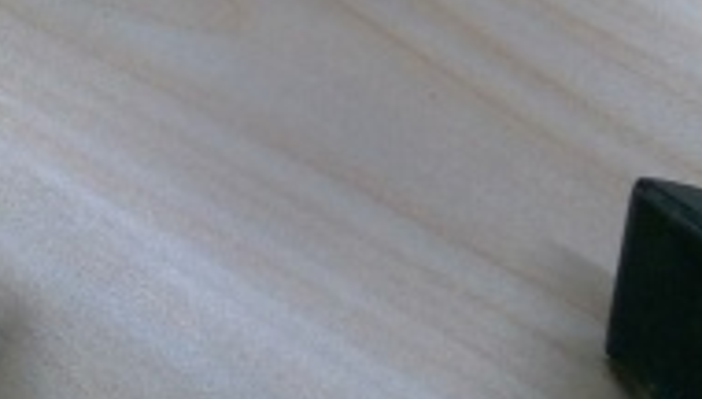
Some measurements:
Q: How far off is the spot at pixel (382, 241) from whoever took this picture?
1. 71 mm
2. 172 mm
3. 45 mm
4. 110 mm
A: 4
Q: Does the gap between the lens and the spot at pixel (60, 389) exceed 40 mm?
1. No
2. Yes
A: 2
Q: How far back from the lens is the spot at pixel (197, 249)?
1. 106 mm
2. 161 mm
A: 1
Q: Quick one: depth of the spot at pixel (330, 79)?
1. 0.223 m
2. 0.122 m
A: 2
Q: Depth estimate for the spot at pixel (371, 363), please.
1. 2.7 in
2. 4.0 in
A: 2
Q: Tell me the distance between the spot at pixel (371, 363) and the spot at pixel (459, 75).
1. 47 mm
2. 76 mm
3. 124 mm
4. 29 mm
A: 1
